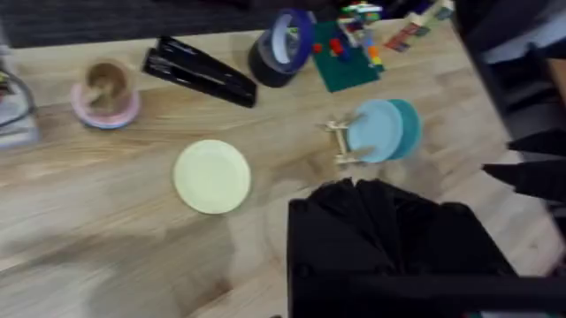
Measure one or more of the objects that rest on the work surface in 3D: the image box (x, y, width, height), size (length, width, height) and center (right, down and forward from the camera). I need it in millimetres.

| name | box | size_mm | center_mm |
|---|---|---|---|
| black stapler | [142, 36, 114, 72] | [177, 39, 50] | [-122, -133, 507] |

